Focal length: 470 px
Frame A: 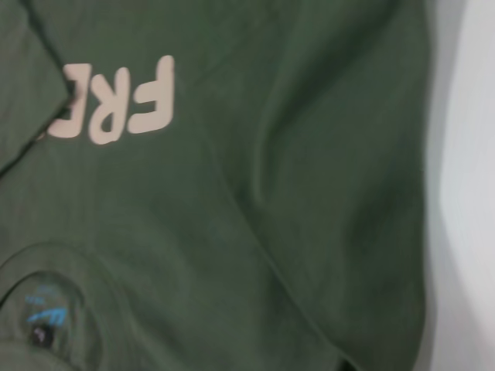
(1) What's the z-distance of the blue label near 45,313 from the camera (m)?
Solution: Around 0.303 m
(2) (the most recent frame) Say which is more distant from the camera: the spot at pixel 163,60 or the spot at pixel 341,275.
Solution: The spot at pixel 163,60
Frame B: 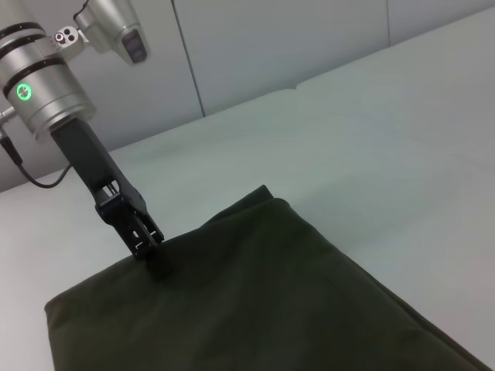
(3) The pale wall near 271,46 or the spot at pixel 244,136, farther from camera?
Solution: The pale wall near 271,46
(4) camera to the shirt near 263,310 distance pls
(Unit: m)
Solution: Around 0.367 m
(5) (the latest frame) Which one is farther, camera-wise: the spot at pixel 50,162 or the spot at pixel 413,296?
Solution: The spot at pixel 50,162
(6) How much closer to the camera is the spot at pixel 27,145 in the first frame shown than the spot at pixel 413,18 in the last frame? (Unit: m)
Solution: 0.556 m
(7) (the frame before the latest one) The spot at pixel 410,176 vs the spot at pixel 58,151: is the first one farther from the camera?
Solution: No
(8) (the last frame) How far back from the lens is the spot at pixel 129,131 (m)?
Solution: Around 0.757 m
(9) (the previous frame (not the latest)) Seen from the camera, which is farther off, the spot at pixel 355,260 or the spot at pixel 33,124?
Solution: The spot at pixel 33,124
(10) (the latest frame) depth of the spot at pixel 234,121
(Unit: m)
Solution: Around 0.735 m
